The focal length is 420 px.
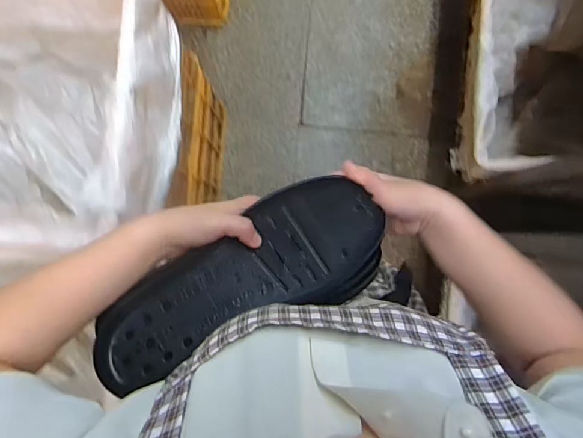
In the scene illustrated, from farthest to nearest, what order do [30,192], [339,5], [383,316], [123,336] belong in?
[339,5] → [30,192] → [123,336] → [383,316]

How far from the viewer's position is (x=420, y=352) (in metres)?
0.276

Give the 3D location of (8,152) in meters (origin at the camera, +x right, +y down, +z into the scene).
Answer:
(-0.668, -0.157, 0.992)

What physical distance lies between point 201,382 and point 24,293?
194mm

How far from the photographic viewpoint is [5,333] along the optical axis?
34.0 centimetres

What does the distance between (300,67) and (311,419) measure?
1.351 m

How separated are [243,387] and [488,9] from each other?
1.015 meters

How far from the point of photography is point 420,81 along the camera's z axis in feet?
4.698

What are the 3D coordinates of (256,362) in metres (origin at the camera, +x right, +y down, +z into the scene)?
(-0.022, 0.090, 0.263)

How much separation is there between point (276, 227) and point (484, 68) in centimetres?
74.3

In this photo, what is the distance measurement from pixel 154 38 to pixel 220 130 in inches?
27.07

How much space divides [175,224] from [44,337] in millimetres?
144

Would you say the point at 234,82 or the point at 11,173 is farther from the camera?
the point at 234,82

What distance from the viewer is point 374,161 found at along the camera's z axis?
142.8 centimetres

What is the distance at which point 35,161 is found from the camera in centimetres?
94.0

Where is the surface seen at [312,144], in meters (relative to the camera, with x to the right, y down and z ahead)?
(0.071, -0.255, 1.441)

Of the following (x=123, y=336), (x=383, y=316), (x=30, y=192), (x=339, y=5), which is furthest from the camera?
(x=339, y=5)

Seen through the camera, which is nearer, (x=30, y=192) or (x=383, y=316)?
(x=383, y=316)

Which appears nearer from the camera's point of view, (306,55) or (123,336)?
(123,336)

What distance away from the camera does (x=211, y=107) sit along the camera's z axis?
4.034 feet

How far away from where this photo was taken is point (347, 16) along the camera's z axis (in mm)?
1429

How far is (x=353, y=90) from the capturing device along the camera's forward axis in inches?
55.92

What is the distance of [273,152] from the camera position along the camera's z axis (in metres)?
1.446
